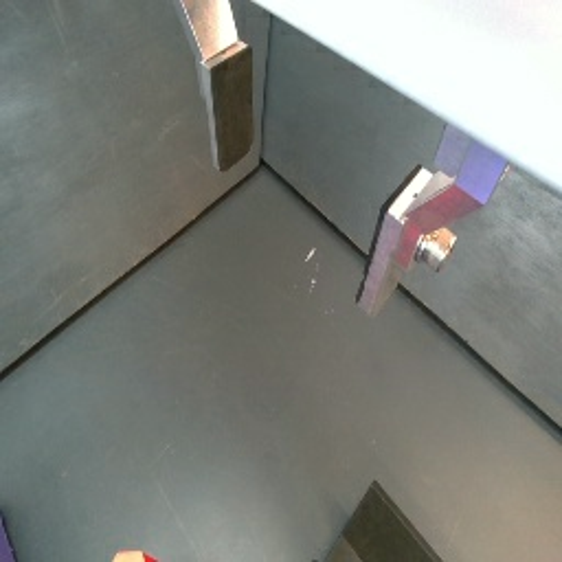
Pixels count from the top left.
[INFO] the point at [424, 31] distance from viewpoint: 65 mm
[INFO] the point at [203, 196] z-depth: 396 mm
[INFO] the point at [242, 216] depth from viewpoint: 401 mm
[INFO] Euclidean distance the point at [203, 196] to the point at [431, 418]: 289 mm
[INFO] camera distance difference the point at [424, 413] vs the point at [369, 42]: 222 mm
